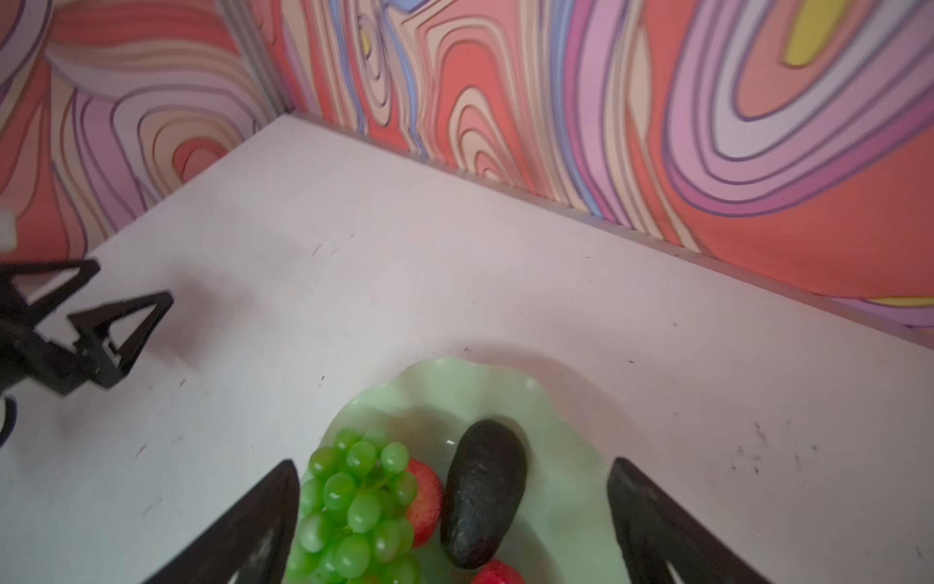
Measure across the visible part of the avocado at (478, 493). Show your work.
Real span: about 5.2 cm
Endpoints: (446, 482), (518, 507)
Span in pixels = sqrt((518 - 446)^2 + (507 - 482)^2) = 76 px
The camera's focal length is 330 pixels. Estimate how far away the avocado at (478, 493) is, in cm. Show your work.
Distance = focal length * real span / span in pixels = 330 * 5.2 / 76 = 22.6 cm
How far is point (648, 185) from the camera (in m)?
0.383
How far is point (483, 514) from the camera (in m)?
0.218
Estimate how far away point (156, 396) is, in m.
0.338
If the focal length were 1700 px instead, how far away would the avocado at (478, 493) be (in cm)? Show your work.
Distance = focal length * real span / span in pixels = 1700 * 5.2 / 76 = 116.3 cm
